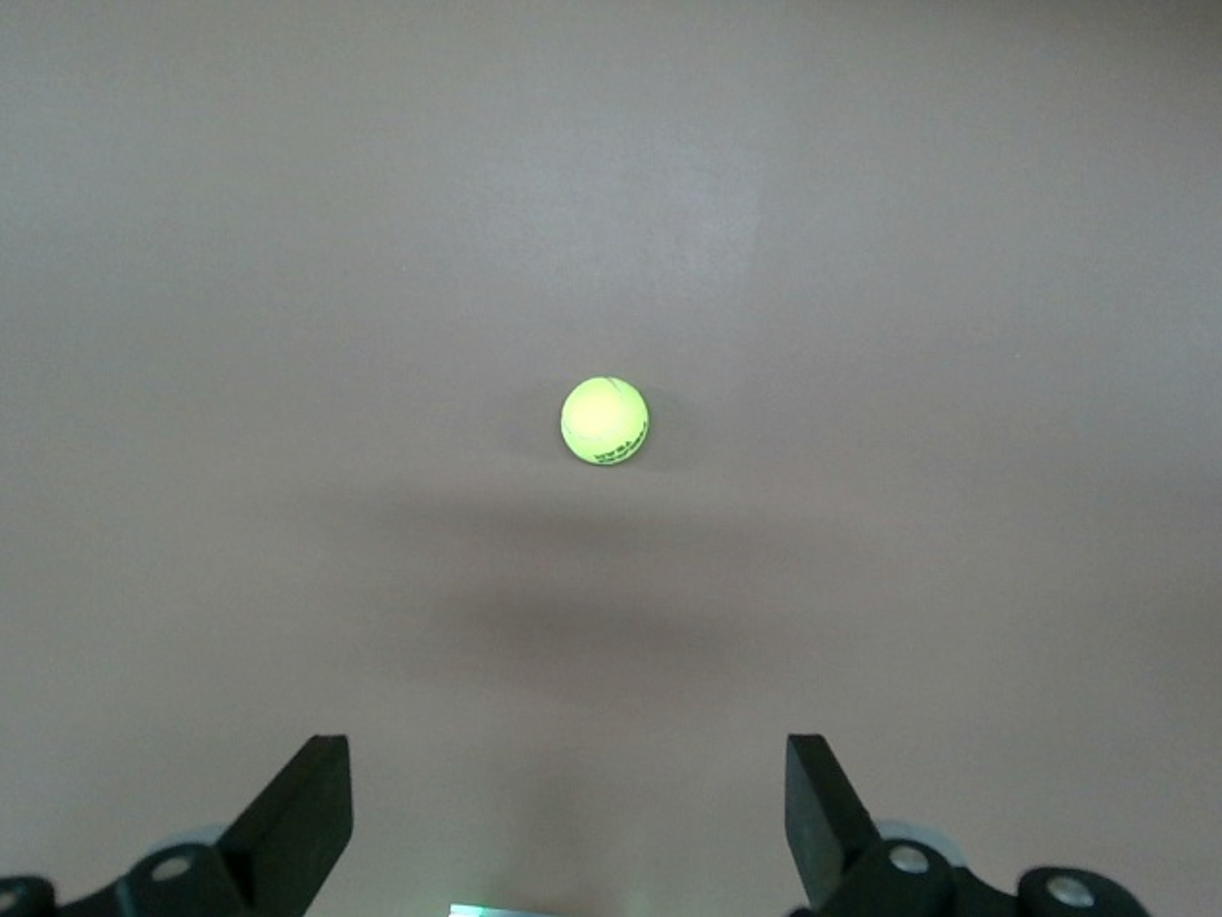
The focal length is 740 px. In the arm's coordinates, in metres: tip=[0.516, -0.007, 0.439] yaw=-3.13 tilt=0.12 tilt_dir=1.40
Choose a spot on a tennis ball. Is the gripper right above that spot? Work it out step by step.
Tennis ball: pixel (604, 419)
Spot straight below the gripper: (614, 444)
Gap right in the image ~ -0.007 m
Gap up in the image ~ 0.019 m
Image right, in the arm's axes = (cos(yaw), sin(yaw)) = (cos(-3.13), sin(-3.13)) = (-1.000, -0.012)
Image up, in the arm's axes = (-sin(yaw), cos(yaw)) = (0.012, -1.000)
Move = gap right * image right + gap up * image up = -0.007 * (-1.000, -0.012) + 0.019 * (0.012, -1.000) = (0.007, -0.019) m
New position = tip + move = (0.516, -0.007) + (0.007, -0.019) = (0.523, -0.026) m
Distance to move = sqrt(0.007**2 + (-0.019)**2) = 0.02025 m
Lined up (within 0.02 m)? 0.02025 >= 0.02, so no
